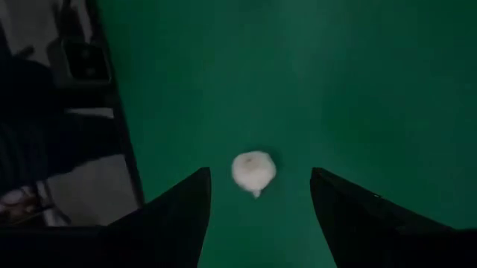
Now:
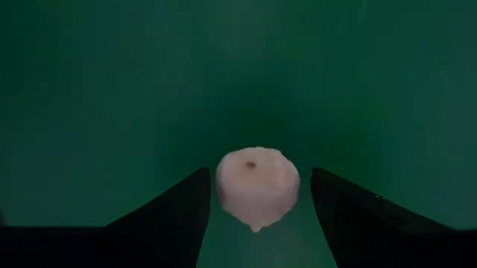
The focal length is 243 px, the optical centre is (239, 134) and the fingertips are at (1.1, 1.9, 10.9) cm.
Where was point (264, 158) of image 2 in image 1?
[256, 157]
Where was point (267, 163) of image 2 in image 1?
[257, 159]
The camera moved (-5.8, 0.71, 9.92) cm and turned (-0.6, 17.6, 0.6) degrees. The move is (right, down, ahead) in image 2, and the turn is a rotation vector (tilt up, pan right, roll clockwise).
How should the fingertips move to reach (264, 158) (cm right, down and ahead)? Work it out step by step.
Match in image 1: (256, 157)
Lens distortion: small
With the camera's turn undone = (256, 157) rotated by (0.6, -17.6, -0.6) degrees = (180, 155)
Shift in x = 180 - 264 = -84 px
Pixels from centre = 180 - 239 = -59 px
Depth = (focal length * move right - pixels from centre * move ahead) / shift = (243 * (-5.8) - (-59) * 9.92) / (-84) = (-1409.4 - (-585.28)) / (-84) = -824.12 / (-84) = 9.8 cm
Right of the camera = (x - centre x) * depth / focal length = (264 - 239) * 9.8 / 243 = 1.0 cm
Down from the camera = (y - centre y) * depth / focal length = (158 - 134) * 9.8 / 243 = 1.0 cm
From the fingertips = (right, down, depth) - fingertips = (1.0, 1.0, 9.8) - (1.1, 1.9, 10.9) = (-0.1, -0.9, -1.1) cm
Between the fingers? maybe
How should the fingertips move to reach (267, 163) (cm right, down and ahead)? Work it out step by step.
Match in image 1: (257, 159)
Lens distortion: small
With the camera's turn undone = (257, 159) rotated by (0.6, -17.6, -0.6) degrees = (182, 157)
Shift in x = 182 - 267 = -85 px
Pixels from centre = 182 - 239 = -57 px
Depth = (focal length * move right - pixels from centre * move ahead) / shift = (243 * (-5.8) - (-57) * 9.92) / (-85) = (-1409.4 - (-565.44)) / (-85) = -843.96 / (-85) = 9.9 cm
Right of the camera = (x - centre x) * depth / focal length = (267 - 239) * 9.9 / 243 = 1.1 cm
Down from the camera = (y - centre y) * depth / focal length = (163 - 134) * 9.9 / 243 = 1.2 cm
From the fingertips = (right, down, depth) - fingertips = (1.1, 1.2, 9.9) - (1.1, 1.9, 10.9) = (0.0, -0.7, -1.0) cm
Between the fingers? yes
